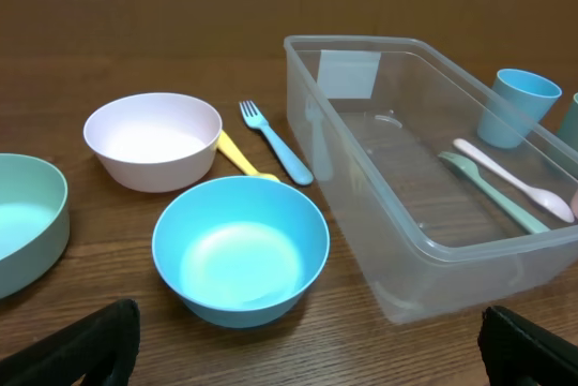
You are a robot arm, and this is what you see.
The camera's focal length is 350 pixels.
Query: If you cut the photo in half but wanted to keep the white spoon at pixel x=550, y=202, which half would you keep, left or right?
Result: right
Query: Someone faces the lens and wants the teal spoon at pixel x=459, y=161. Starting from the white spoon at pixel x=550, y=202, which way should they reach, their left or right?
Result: right
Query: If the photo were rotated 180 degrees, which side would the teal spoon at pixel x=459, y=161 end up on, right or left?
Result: left
